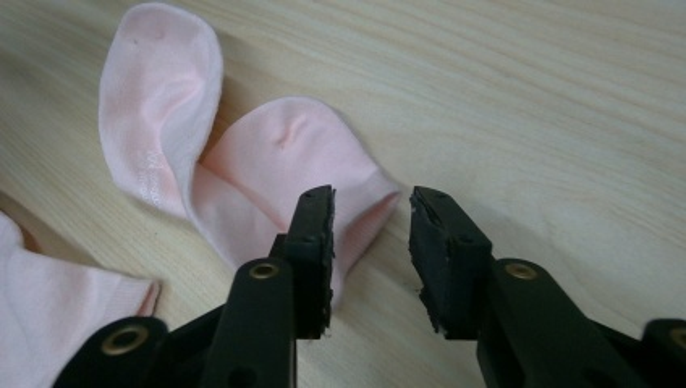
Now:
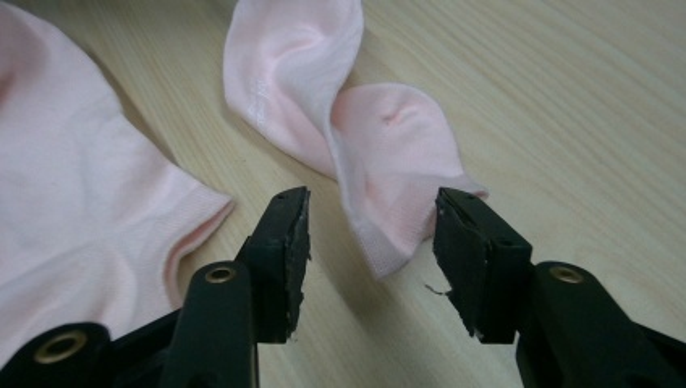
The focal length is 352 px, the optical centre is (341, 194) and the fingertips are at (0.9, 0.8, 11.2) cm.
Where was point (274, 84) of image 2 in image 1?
[162, 152]
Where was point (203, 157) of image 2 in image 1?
[118, 246]
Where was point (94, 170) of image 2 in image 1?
[20, 310]
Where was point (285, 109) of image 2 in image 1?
[174, 177]
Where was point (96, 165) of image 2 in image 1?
[19, 305]
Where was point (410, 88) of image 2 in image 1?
[288, 98]
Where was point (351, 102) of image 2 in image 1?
[234, 144]
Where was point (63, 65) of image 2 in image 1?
out of view
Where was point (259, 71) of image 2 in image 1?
[148, 141]
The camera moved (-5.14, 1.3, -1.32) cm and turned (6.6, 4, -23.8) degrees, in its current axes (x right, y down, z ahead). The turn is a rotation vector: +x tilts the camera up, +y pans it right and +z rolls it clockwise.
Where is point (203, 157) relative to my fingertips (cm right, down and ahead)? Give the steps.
In image 1: (118, 246)
Lens distortion: small
Corrected for the turn = (118, 246) rotated by (-6.6, -4, 23.8) degrees = (70, 184)
Shift in x = 70 - 203 = -133 px
Pixels from centre = 70 - 341 = -271 px
Depth = (focal length · move right - pixels from centre · move ahead) / shift = (352 · (-5.14) - (-271) · (-1.32)) / (-133) = (-1809.28 - 357.72) / (-133) = -2167 / (-133) = 16.3 cm
Right of the camera = (x - centre x) · depth / focal length = (203 - 341) · 16.3 / 352 = -6.4 cm
Down from the camera = (y - centre y) · depth / focal length = (157 - 194) · 16.3 / 352 = -1.7 cm
Offset = (right, down, depth) - fingertips = (-6.4, -1.7, 16.3) - (0.9, 0.8, 11.2) = (-7.3, -2.5, 5.1) cm
If I closed now, would that point be between the fingertips? no
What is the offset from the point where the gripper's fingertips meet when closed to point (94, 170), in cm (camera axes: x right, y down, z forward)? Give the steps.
In image 1: (20, 310)
Lens distortion: small
Corrected for the turn = (20, 310) rotated by (-6.6, -4, 23.8) degrees = (-67, 204)
Shift in x = -67 - 94 = -161 px
Pixels from centre = -67 - 341 = -408 px
Depth = (focal length · move right - pixels from centre · move ahead) / shift = (352 · (-5.14) - (-408) · (-1.32)) / (-161) = (-1809.28 - 538.56) / (-161) = -2347.84 / (-161) = 14.6 cm
Right of the camera = (x - centre x) · depth / focal length = (94 - 341) · 14.6 / 352 = -10.2 cm
Down from the camera = (y - centre y) · depth / focal length = (170 - 194) · 14.6 / 352 = -1.0 cm
Offset = (right, down, depth) - fingertips = (-10.2, -1.0, 14.6) - (0.9, 0.8, 11.2) = (-11.1, -1.8, 3.4) cm
If I closed now, would that point be between the fingertips? no
